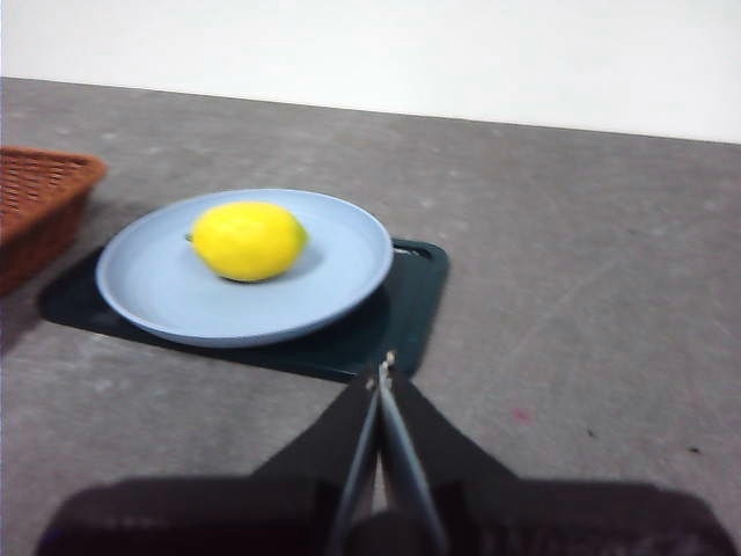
What's the physical length of the lemon?

7.6 cm

The lemon — how wide is it in reality?

5.4 cm

